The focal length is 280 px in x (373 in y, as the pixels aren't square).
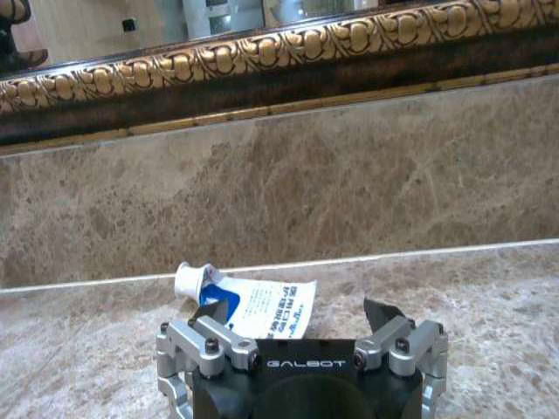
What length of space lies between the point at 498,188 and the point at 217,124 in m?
0.280

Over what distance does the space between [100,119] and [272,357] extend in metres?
0.265

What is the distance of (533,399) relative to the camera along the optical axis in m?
0.172

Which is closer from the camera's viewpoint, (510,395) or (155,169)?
(510,395)

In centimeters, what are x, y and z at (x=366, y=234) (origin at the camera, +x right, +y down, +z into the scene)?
(8.9, 1.5, 30.0)

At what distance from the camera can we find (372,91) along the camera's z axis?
0.865 feet

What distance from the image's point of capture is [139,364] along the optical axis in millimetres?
234

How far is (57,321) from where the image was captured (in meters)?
0.291

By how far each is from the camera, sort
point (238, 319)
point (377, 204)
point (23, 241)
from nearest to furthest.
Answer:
point (238, 319)
point (377, 204)
point (23, 241)

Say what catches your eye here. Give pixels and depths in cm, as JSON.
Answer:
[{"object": "tube", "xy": [253, 307], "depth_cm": 24.9}]

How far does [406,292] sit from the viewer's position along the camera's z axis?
0.258 m

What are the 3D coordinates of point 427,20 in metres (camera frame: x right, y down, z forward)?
(0.119, -0.120, 0.231)

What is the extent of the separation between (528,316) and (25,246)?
509mm

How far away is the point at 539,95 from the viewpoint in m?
0.253

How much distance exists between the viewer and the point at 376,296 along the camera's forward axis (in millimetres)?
260

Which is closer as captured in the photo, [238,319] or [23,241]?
[238,319]

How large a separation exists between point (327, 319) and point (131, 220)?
228 mm

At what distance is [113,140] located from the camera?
0.293 meters
